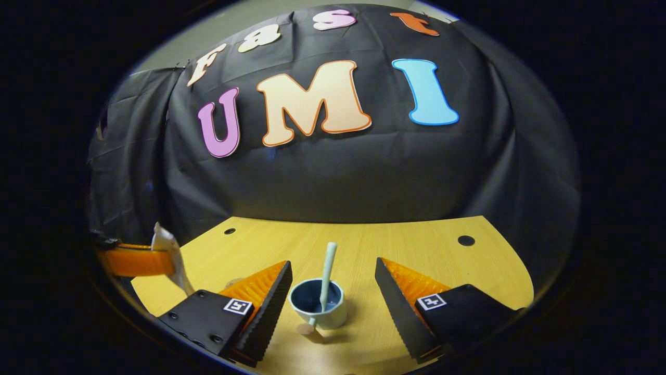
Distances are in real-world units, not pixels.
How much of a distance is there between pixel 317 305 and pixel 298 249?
0.24m

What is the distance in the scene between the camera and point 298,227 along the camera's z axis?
59.0 centimetres

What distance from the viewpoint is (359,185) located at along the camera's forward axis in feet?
1.70

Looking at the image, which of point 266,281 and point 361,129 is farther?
point 361,129

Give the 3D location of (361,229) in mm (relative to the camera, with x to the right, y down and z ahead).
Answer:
(90, 137, 519)

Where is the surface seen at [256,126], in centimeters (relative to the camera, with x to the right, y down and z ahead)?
(-27.8, -26.9, 51.7)

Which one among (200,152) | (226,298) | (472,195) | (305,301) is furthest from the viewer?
(200,152)

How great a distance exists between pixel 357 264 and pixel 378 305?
13.9 cm

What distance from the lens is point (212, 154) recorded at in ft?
1.81

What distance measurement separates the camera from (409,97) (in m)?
0.38

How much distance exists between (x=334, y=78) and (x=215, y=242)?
782mm

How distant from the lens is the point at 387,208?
0.52 m

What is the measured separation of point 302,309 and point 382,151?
0.47 meters

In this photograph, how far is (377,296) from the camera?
0.821 ft

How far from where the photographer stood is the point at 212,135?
51.8 centimetres

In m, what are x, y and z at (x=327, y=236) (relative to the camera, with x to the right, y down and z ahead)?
(-0.018, 0.158, 0.506)

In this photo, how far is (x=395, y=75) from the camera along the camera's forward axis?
371mm

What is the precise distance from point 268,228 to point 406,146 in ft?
1.91

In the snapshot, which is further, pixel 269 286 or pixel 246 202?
pixel 246 202

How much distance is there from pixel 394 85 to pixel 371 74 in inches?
3.34

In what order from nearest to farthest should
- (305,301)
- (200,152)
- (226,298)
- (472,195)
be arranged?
1. (226,298)
2. (305,301)
3. (472,195)
4. (200,152)

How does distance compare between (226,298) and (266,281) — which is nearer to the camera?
(226,298)

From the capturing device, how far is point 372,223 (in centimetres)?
55.6
